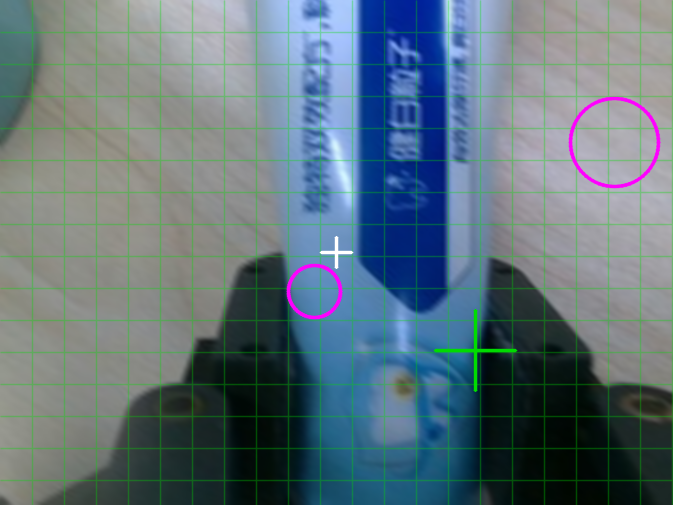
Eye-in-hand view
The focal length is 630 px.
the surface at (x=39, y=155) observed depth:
11.9 centimetres
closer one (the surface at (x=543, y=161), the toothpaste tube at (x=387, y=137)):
The toothpaste tube at (x=387, y=137)
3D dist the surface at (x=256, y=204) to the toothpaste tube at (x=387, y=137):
5.1 centimetres
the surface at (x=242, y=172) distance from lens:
11.5 centimetres
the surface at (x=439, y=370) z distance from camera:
6.7 centimetres
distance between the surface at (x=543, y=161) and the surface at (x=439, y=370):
5.5 centimetres
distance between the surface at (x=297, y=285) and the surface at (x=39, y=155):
7.5 centimetres
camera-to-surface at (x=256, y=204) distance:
11.5 centimetres
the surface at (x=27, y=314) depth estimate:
12.0 centimetres
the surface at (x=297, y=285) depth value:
7.0 centimetres
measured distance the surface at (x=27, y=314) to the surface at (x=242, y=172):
5.1 centimetres
